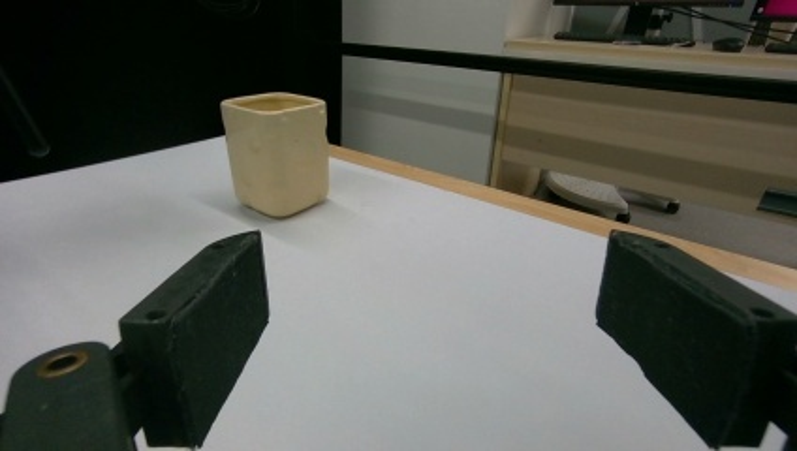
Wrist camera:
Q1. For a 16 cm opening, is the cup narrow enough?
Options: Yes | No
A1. Yes

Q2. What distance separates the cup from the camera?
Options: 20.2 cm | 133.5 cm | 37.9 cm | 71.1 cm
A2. 37.9 cm

